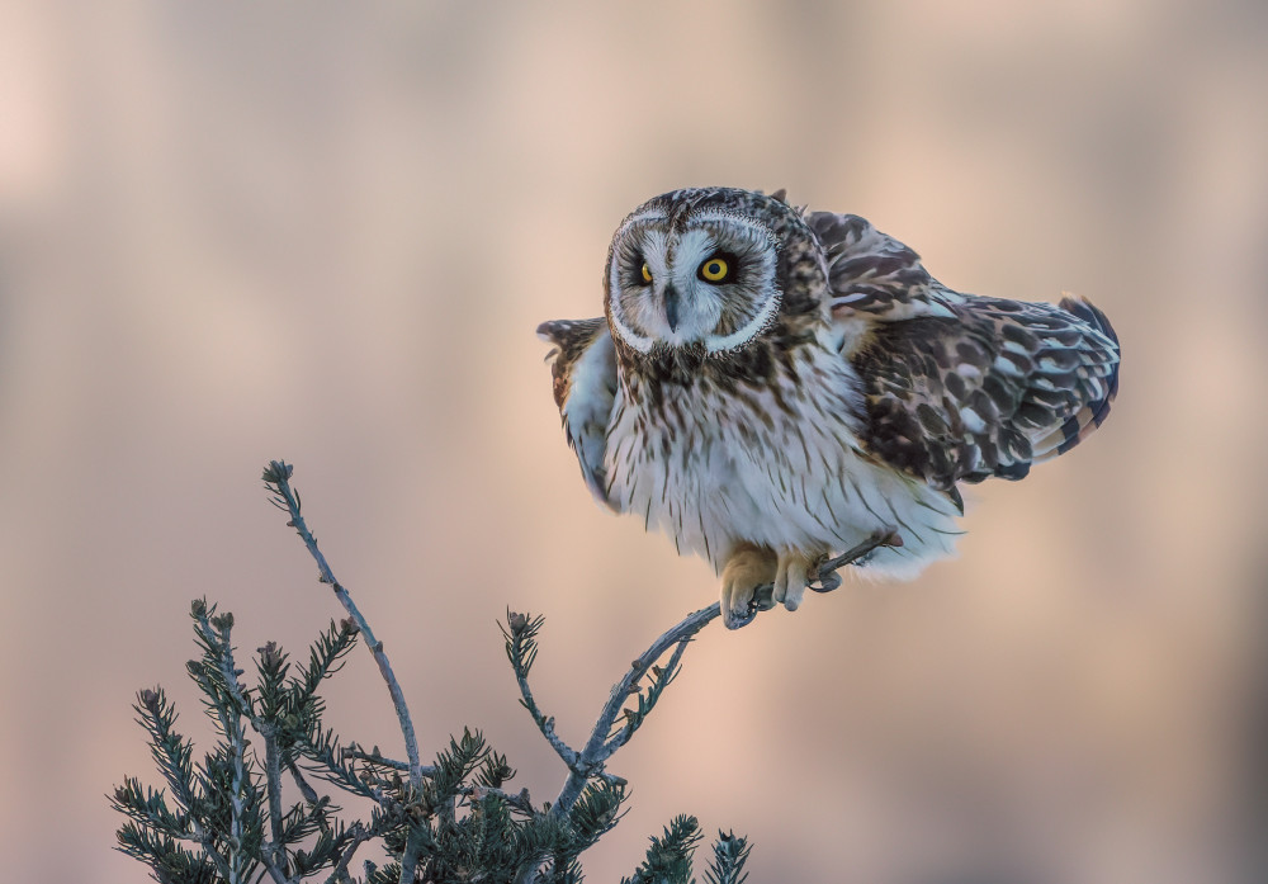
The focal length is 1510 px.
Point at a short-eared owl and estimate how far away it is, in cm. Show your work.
Pixel: (812, 386)
Edge pixels: (553, 370), (1106, 406)
Size in pixels = sqrt((1106 - 553)^2 + (406 - 370)^2) = 554 px
Actual size ≈ 25.0 cm
Depth = focal length * actual size / size in pixels = 1510 * 25.0 / 554 = 68.1 cm
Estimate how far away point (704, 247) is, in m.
0.632
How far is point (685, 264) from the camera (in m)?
0.633
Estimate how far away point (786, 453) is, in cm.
67.3
